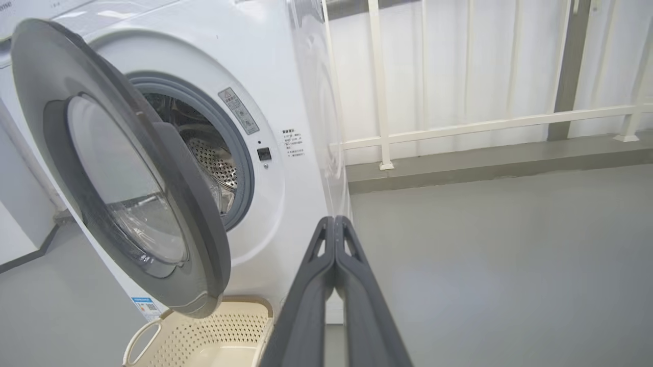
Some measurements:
Tell me the distance between the camera and the spot at (125, 259). [m]
=> About 0.49 meters from the camera.
What distance separates the spot at (166, 257) from the camera? [m]
=> 0.45 meters.
camera distance: the spot at (458, 80) less than the spot at (454, 233)? True or false?
=> false
Is the spot at (363, 216) or is the spot at (144, 270) the farther one from the camera?
=> The spot at (363, 216), it's more distant.
how far away is the spot at (458, 270) from the camera in this shot
[m]
=> Roughly 0.69 meters from the viewpoint.
Next, the distance between the spot at (144, 270) and the spot at (458, 80). [m]
=> I'd say 1.28 meters.
What's the length of the vector from the spot at (166, 257) to the spot at (454, 233)? [m]
=> It comes to 0.83 meters.
